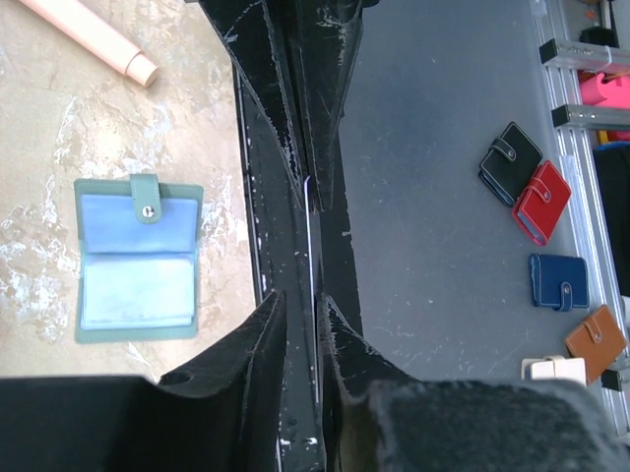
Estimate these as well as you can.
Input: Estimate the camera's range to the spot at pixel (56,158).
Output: The depth is 36 cm.
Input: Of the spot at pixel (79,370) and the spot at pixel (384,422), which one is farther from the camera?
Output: The spot at pixel (79,370) is more distant.
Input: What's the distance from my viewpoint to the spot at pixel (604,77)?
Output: Looks like 69 cm.
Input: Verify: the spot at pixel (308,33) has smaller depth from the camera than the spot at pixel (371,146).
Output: Yes.
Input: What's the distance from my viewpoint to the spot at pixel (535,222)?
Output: That's 55 cm.
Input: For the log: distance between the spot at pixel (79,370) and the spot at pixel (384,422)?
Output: 40 cm or so.
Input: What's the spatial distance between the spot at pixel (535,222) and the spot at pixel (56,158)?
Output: They're about 59 cm apart.
